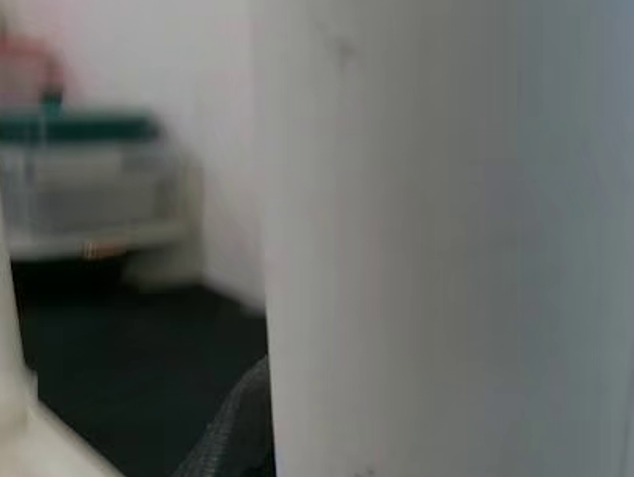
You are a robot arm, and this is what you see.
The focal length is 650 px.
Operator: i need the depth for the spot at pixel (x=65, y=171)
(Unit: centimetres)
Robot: 98.1 cm
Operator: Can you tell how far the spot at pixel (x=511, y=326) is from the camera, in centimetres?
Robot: 6.0 cm
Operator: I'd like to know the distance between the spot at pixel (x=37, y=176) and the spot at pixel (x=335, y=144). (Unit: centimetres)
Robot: 98.2 cm
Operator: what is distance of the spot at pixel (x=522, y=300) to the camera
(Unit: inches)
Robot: 2.4 in
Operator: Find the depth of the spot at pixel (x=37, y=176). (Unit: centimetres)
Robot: 95.9 cm
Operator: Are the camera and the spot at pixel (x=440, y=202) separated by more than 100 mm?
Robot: no
